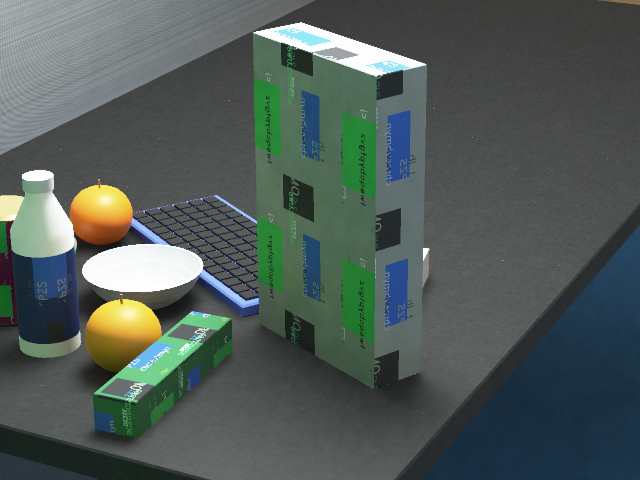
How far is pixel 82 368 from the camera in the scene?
1.580m

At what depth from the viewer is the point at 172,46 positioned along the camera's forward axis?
8.609ft

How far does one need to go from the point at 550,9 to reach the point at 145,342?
151.2 centimetres

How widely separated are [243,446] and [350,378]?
0.162 m

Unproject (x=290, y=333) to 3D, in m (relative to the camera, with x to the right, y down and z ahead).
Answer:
(-0.030, 0.094, 1.628)

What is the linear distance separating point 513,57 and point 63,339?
3.890 feet

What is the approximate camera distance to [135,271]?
1.763m

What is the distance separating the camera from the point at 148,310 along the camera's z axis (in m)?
1.561

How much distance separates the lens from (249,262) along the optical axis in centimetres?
177.6

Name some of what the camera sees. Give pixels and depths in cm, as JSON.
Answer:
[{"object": "bowl", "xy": [143, 274], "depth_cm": 176.3}]

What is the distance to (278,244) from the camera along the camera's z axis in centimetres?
160.6

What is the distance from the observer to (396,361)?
1542mm

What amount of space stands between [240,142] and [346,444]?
0.831m

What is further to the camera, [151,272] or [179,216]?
[179,216]

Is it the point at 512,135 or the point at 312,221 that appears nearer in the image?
the point at 312,221

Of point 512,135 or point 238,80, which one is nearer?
point 512,135

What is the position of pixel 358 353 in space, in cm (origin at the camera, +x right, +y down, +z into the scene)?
(3.6, 10.8, 154.1)

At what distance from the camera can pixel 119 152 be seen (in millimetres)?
2164
